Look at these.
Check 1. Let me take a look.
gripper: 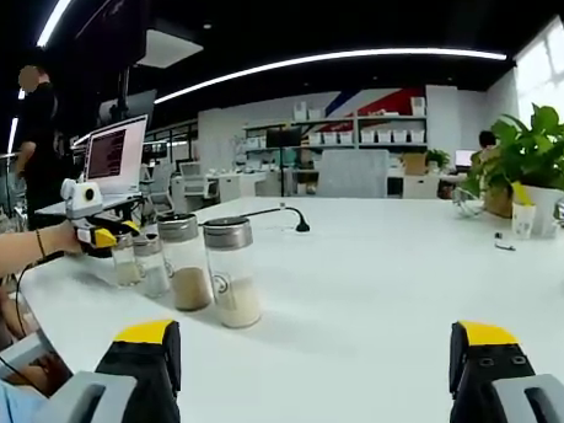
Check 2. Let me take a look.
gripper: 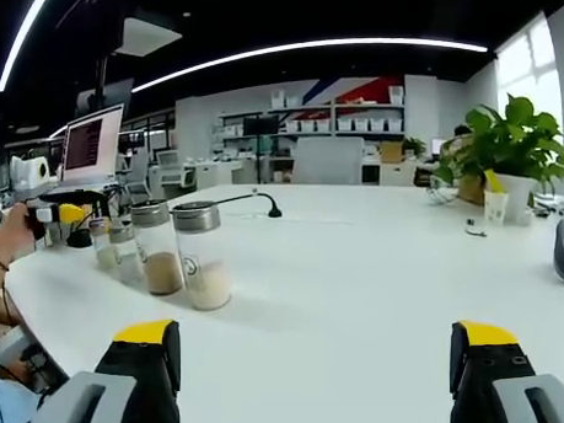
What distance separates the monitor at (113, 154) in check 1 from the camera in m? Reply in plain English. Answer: Close to 0.734 m.
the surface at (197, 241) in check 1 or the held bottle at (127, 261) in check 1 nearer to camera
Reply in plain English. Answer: It's the surface at (197, 241) in check 1.
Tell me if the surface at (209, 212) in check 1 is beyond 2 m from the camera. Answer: no
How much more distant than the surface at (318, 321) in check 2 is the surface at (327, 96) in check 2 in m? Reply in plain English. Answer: 4.815 m behind.
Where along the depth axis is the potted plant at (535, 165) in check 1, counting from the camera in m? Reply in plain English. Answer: The camera is 0.418 m from the potted plant at (535, 165) in check 1.
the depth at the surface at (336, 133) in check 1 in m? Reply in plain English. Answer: Approximately 5.199 m.
